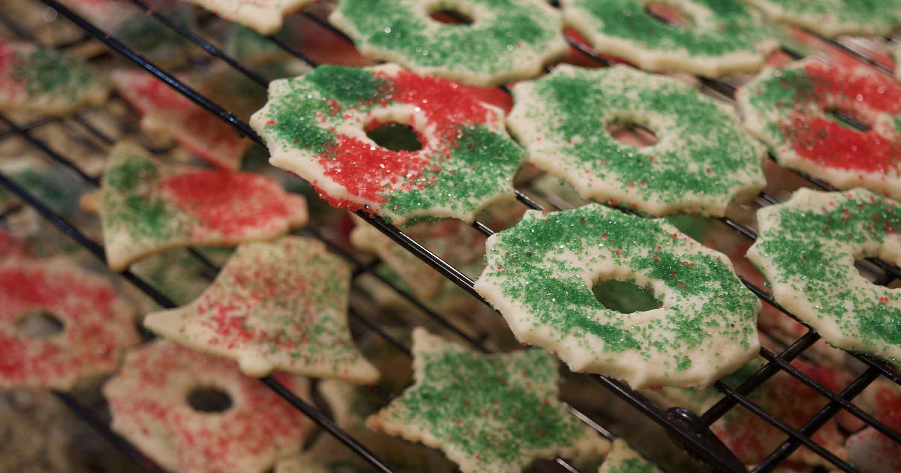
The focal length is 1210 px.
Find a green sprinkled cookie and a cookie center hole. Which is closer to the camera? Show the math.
Green sprinkled cookie: pixel (600, 333), depth ≈ 24.2 cm
Cookie center hole: pixel (624, 296), depth ≈ 32.1 cm
Comparison: 24.2 < 32.1
Closer to the camera: green sprinkled cookie
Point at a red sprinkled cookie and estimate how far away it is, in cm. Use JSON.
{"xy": [274, 313], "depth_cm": 30.5}
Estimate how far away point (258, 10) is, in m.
0.299
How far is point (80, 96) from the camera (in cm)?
34.4
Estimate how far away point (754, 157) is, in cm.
28.9
